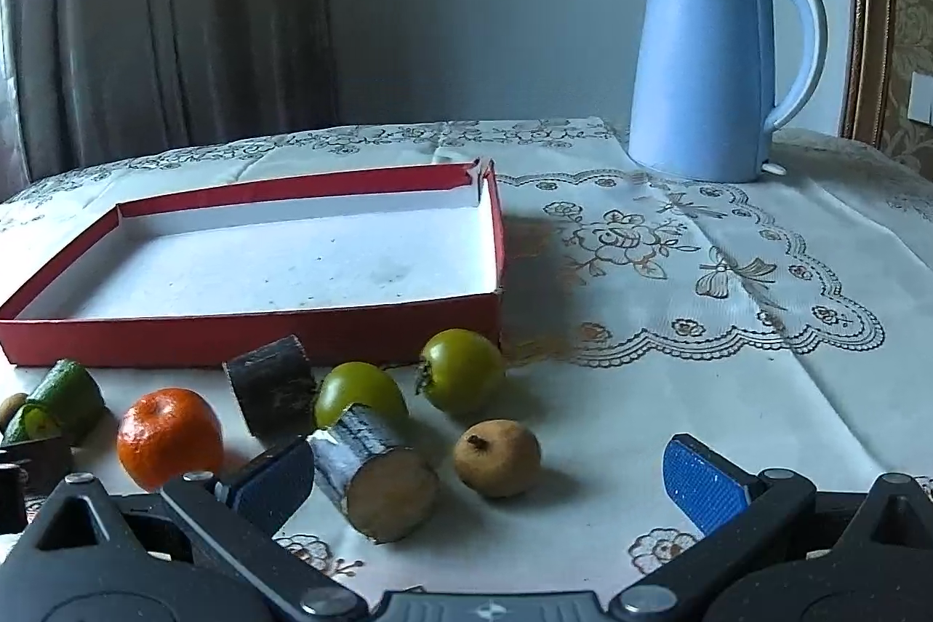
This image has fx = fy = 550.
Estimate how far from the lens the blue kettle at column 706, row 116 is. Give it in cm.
46.5 cm, roughly.
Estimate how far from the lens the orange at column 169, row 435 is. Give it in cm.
16.9 cm, roughly.
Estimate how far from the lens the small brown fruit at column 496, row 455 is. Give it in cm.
17.7 cm, roughly.
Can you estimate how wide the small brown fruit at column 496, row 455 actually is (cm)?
2.9 cm, roughly.
